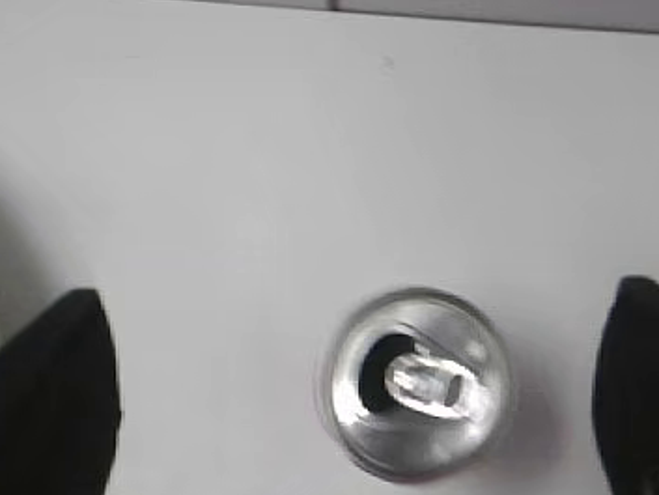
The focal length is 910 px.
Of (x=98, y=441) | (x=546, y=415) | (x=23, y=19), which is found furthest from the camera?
(x=23, y=19)

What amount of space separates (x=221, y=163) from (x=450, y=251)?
110 millimetres

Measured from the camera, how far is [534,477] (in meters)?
0.383

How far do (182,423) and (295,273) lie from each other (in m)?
0.078

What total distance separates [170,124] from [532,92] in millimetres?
166

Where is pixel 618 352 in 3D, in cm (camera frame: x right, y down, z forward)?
(3.5, 1.3, 11.1)

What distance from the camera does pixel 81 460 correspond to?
0.365 feet

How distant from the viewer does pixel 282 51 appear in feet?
1.381

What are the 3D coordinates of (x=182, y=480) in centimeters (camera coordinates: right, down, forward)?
(-6.1, 9.6, 39.4)

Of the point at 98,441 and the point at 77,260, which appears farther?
the point at 77,260

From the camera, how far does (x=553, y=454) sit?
38.4 cm

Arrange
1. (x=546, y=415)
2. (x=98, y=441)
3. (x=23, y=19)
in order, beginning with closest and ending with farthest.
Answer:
(x=98, y=441) → (x=546, y=415) → (x=23, y=19)

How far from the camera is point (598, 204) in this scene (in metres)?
0.398

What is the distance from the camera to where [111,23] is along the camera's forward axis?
0.430 metres

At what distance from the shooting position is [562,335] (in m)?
0.391

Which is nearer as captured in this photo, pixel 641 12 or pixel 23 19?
pixel 641 12

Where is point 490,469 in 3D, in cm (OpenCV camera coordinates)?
(6.6, 9.1, 38.6)

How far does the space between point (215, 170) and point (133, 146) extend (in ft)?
0.130

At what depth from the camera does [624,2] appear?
380mm

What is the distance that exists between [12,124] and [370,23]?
0.562ft

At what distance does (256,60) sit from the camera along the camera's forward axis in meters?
0.421

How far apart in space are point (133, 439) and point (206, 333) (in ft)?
0.171

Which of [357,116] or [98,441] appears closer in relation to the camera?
[98,441]
